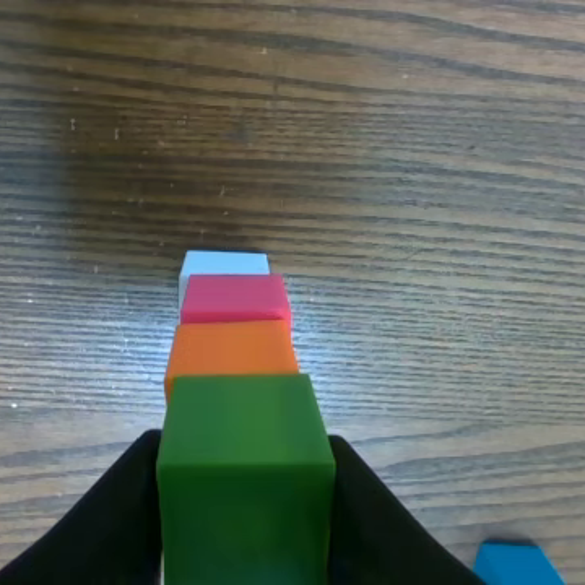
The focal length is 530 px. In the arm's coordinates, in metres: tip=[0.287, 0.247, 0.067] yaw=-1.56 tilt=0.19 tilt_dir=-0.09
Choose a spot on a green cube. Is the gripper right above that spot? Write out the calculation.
Green cube: at (246, 455)
Going straight down, the gripper lands at: (241, 461)
Error right in the image ≈ 0.000 m
Error up in the image ≈ 0.015 m
Image right, in the arm's axes = (cos(yaw), sin(yaw)) = (cos(-1.56), sin(-1.56)) = (0.011, -1.000)
Image up, in the arm's axes = (-sin(yaw), cos(yaw)) = (1.000, 0.011)
Move = error right · image right + error up · image up = 0.000 · (0.011, -1.000) + 0.015 · (1.000, 0.011) = (0.015, 0.000) m
Target = tip + move = (0.287, 0.247) + (0.015, 0.000) = (0.302, 0.247) m
Distance to move = √(0.015² + 0.000²) = 0.015 m
Lined up (within 0.02 m)? 0.015 < 0.02, so yes
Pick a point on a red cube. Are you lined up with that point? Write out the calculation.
Red cube: at (238, 296)
Going straight down, the gripper lands at: (241, 461)
Error right in the image ≈ -0.001 m
Error up in the image ≈ 0.022 m
Image right, in the arm's axes = (cos(yaw), sin(yaw)) = (cos(-1.56), sin(-1.56)) = (0.011, -1.000)
Image up, in the arm's axes = (-sin(yaw), cos(yaw)) = (1.000, 0.011)
Move = error right · image right + error up · image up = -0.001 · (0.011, -1.000) + 0.022 · (1.000, 0.011) = (0.022, 0.001) m
Target = tip + move = (0.287, 0.247) + (0.022, 0.001) = (0.309, 0.248) m
Distance to move = √(0.022² + 0.001²) = 0.022 m
Lined up (within 0.02 m)? 0.022 ≥ 0.02, so no
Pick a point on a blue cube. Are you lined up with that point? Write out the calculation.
Blue cube: at (519, 563)
Going straight down, the gripper lands at: (241, 461)
Error right in the image ≈ 0.111 m
Error up in the image ≈ -0.100 m
Image right, in the arm's axes = (cos(yaw), sin(yaw)) = (cos(-1.56), sin(-1.56)) = (0.011, -1.000)
Image up, in the arm's axes = (-sin(yaw), cos(yaw)) = (1.000, 0.011)
Move = error right · image right + error up · image up = 0.111 · (0.011, -1.000) + (-0.100) · (1.000, 0.011) = (-0.099, -0.112) m
Target = tip + move = (0.287, 0.247) + (-0.099, -0.112) = (0.188, 0.135) m
Distance to move = √((-0.099)² + (-0.112)²) = 0.149 m
Lined up (within 0.02 m)? 0.149 ≥ 0.02, so no
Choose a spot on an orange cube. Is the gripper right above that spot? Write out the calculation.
Orange cube: at (229, 348)
Going straight down, the gripper lands at: (241, 461)
Error right in the image ≈ -0.003 m
Error up in the image ≈ 0.017 m
Image right, in the arm's axes = (cos(yaw), sin(yaw)) = (cos(-1.56), sin(-1.56)) = (0.011, -1.000)
Image up, in the arm's axes = (-sin(yaw), cos(yaw)) = (1.000, 0.011)
Move = error right · image right + error up · image up = -0.003 · (0.011, -1.000) + 0.017 · (1.000, 0.011) = (0.017, 0.003) m
Target = tip + move = (0.287, 0.247) + (0.017, 0.003) = (0.304, 0.250) m
Distance to move = √(0.017² + 0.003²) = 0.017 m
Lined up (within 0.02 m)? 0.017 < 0.02, so yes
